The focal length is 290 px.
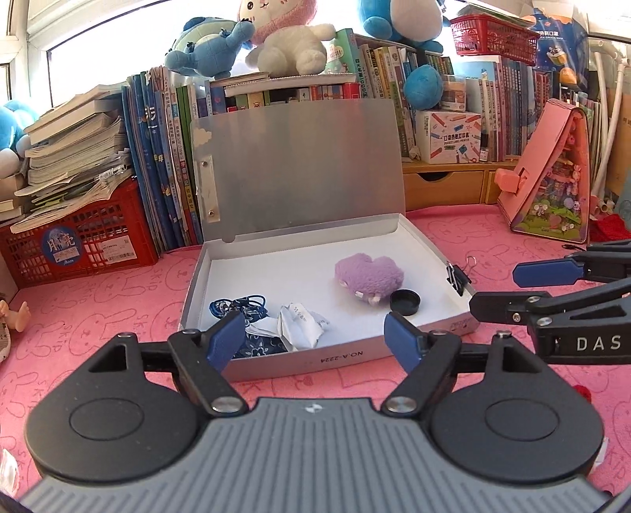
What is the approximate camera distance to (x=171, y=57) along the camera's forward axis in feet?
1.128

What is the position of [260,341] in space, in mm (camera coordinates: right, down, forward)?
(-48, 82, 247)

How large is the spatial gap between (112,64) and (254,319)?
2.137 feet

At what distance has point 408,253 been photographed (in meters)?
0.391

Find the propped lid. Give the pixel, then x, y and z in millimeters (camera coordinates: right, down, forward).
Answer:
[299,169], at (-23, -117, 427)

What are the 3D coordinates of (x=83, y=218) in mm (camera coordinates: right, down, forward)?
(-373, -48, 366)

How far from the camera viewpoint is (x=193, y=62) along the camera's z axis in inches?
14.57

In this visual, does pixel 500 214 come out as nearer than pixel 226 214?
No

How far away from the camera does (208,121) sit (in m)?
0.386

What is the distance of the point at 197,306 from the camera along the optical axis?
1.024 ft

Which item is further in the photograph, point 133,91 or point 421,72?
point 421,72

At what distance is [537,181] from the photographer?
0.372 meters

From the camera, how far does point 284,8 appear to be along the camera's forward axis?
0.379 metres

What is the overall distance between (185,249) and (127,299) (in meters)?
0.132

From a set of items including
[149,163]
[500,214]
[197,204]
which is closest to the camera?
[149,163]

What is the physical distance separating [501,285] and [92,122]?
60.3 cm

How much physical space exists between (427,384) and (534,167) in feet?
1.644

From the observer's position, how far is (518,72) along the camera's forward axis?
1.439 ft
